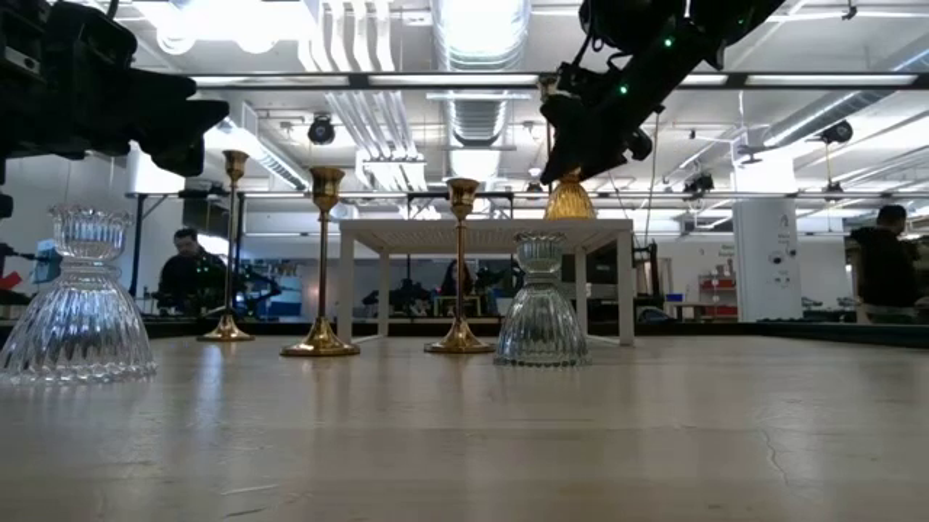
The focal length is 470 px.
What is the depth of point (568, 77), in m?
0.53
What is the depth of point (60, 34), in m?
0.36
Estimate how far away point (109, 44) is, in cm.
39.0
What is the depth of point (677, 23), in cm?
50.1
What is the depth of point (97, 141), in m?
0.38
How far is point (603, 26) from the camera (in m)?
0.51
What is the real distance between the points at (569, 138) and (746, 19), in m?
0.21
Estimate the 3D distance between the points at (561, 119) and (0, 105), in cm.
42.9
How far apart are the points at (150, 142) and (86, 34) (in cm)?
8.8
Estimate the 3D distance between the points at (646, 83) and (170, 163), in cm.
46.8
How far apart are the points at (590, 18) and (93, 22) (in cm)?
46.0
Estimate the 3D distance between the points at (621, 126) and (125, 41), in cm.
47.4
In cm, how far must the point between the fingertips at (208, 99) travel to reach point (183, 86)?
2.4
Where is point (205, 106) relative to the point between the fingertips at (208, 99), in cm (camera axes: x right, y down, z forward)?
-1.4, -0.2, 2.2
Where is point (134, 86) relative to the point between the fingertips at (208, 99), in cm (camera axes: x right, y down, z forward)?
-3.8, 0.0, -2.8
